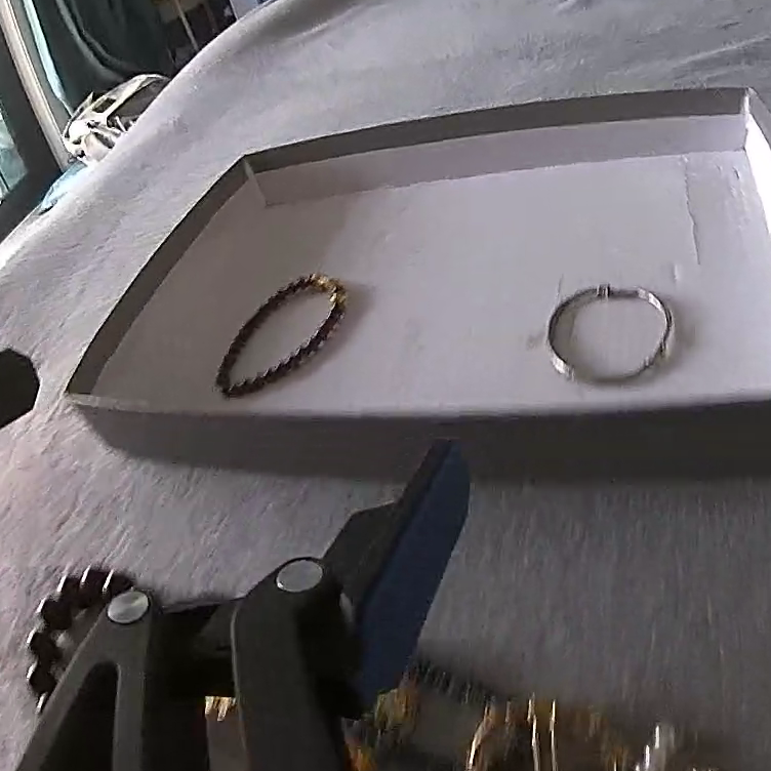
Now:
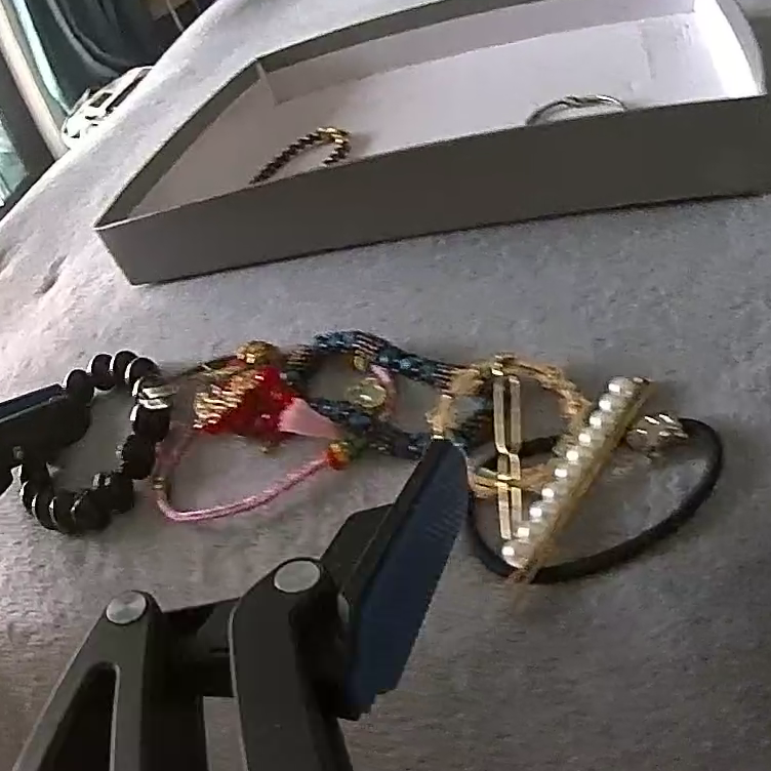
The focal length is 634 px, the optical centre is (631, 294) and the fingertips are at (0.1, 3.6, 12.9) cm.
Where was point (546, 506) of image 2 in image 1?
out of view
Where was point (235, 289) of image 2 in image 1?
[224, 500]
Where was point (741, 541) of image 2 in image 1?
out of view
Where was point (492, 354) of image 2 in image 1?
[524, 680]
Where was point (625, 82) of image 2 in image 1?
[667, 265]
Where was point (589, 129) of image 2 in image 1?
[636, 420]
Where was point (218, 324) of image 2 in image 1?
[208, 545]
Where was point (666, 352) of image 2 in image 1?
[712, 693]
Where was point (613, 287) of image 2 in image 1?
[656, 597]
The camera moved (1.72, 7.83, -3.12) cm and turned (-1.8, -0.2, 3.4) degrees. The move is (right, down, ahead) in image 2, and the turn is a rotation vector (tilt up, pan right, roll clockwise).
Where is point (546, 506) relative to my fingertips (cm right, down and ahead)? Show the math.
Same point in image 1: out of view, so can't triangulate
Estimated depth: about 13.1 cm
Right of the camera: about -1.8 cm
Down from the camera: about 4.6 cm
From the fingertips = (right, down, depth) - fingertips = (-1.8, 4.6, 13.1) - (0.1, 3.6, 12.9) = (-1.9, 1.0, 0.2) cm
Between the fingers? yes
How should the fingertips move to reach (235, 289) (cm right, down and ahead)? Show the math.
Same point in image 1: (224, 500)
Lens distortion: too large to triangulate
Estimated depth: about 21.9 cm
Right of the camera: about -16.0 cm
Down from the camera: about -0.2 cm
From the fingertips = (right, down, depth) - fingertips = (-16.0, -0.2, 21.9) - (0.1, 3.6, 12.9) = (-16.1, -3.8, 9.0) cm
Between the fingers? no
